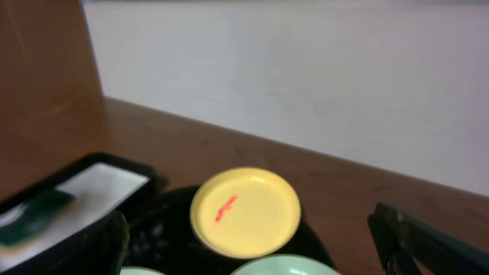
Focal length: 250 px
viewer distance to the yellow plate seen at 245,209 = 17.0 inches
